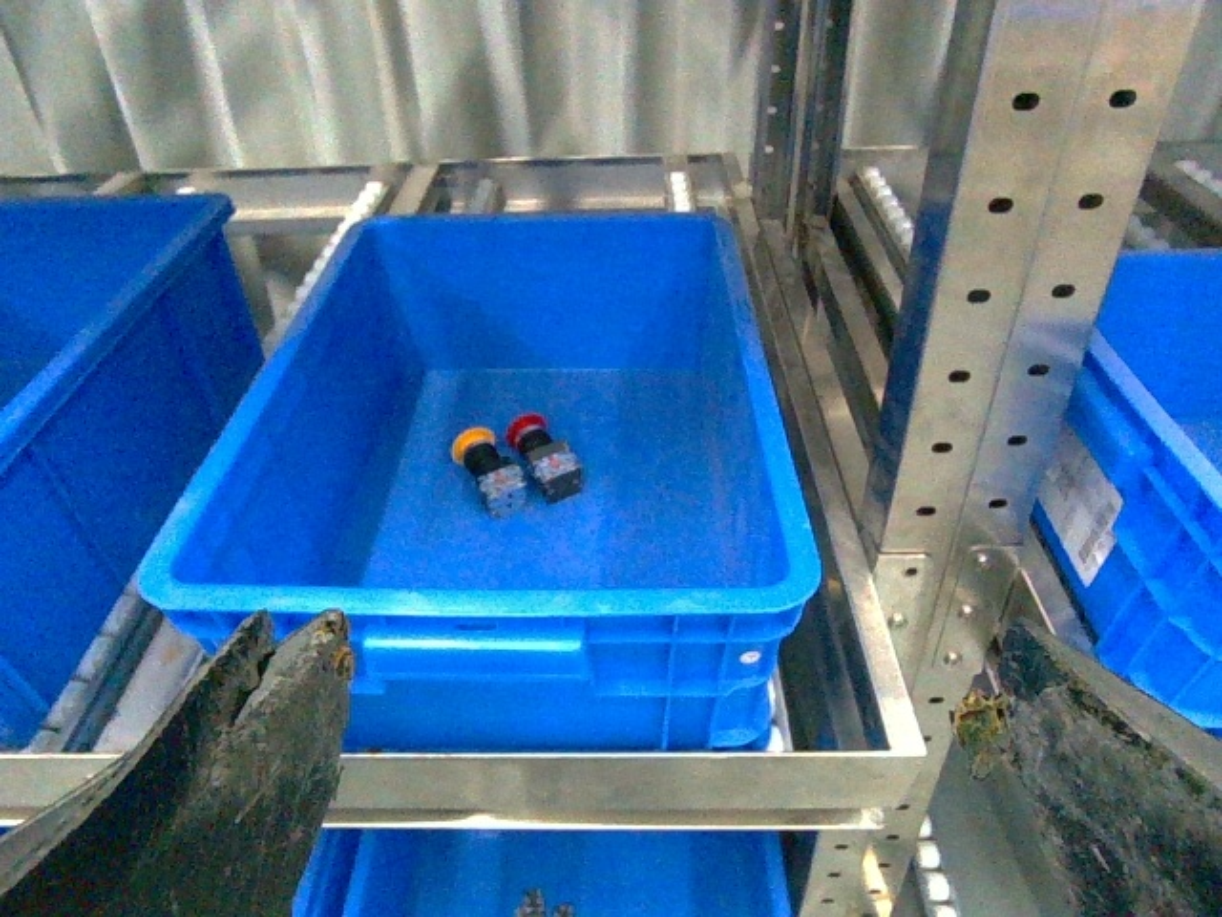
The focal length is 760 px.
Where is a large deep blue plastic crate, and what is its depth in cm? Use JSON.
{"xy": [617, 616], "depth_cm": 34.8}
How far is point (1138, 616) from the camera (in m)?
0.455
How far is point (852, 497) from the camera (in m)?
0.611
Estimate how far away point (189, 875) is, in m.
0.069
